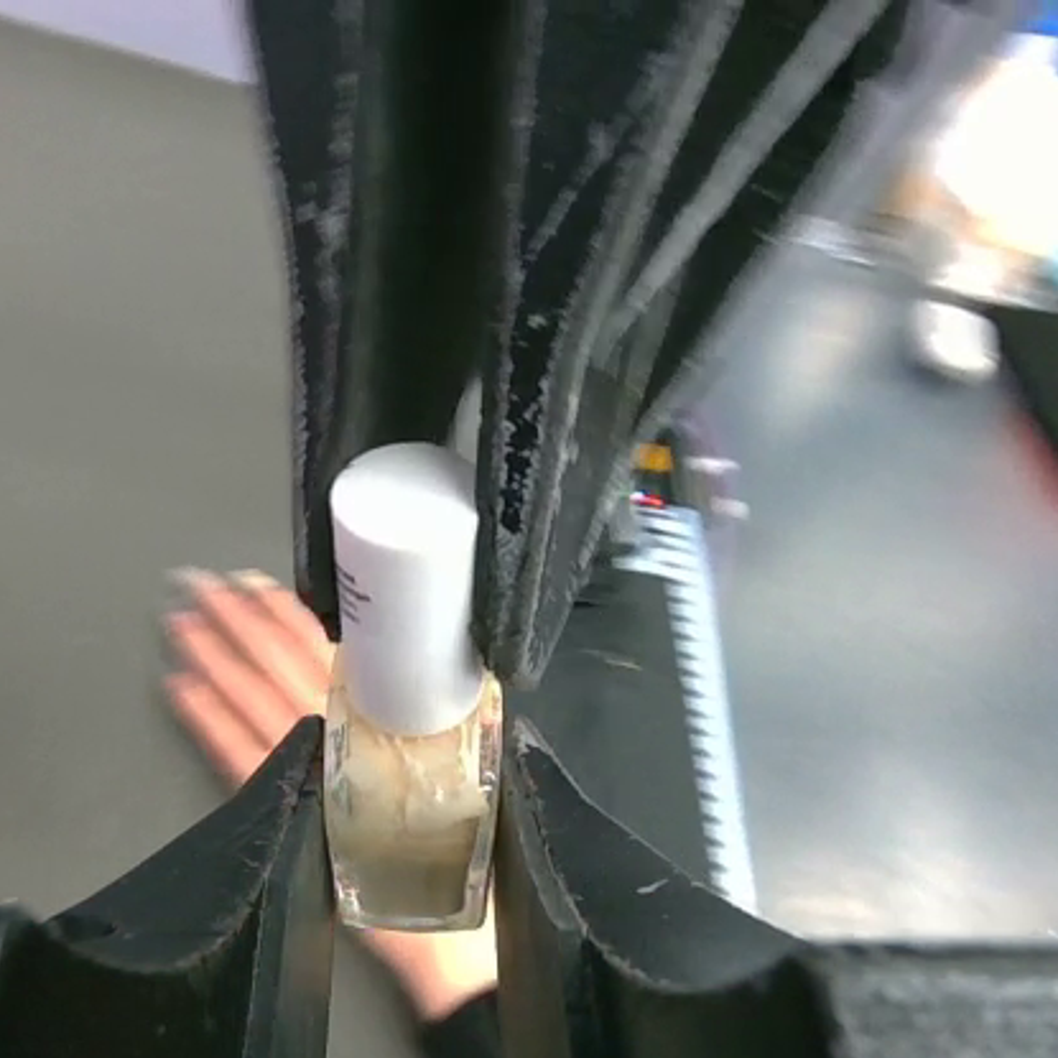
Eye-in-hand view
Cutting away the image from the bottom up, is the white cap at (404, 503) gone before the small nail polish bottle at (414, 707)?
no
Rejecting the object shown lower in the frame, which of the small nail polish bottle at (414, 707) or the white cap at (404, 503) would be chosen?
the white cap
